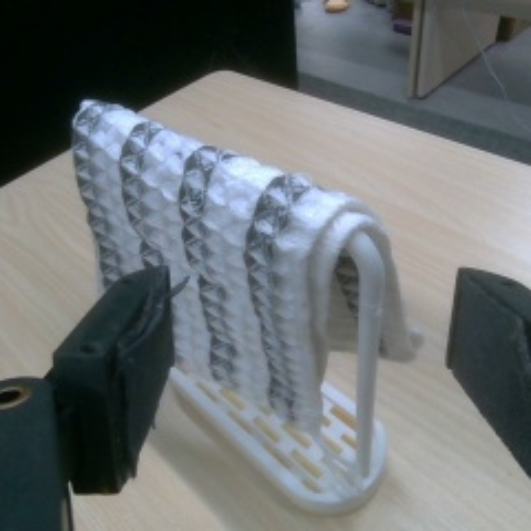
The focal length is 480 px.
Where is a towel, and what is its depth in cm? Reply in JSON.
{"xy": [193, 209], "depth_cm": 17.0}
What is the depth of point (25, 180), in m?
0.541
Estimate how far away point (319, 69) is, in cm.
198.0
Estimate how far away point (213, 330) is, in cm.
22.6
